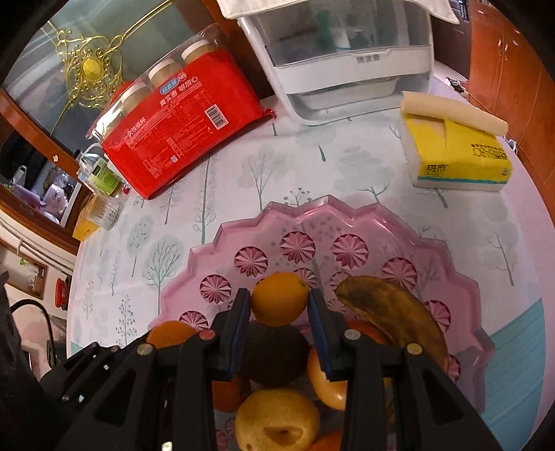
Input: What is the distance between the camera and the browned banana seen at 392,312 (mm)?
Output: approx. 113 mm
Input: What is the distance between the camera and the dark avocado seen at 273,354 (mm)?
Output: approx. 135 mm
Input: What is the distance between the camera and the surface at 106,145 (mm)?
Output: approx. 261 mm
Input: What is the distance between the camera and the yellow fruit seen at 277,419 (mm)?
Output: approx. 107 mm
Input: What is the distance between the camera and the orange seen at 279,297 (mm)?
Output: approx. 108 mm
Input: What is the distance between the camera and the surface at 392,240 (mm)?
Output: approx. 133 mm
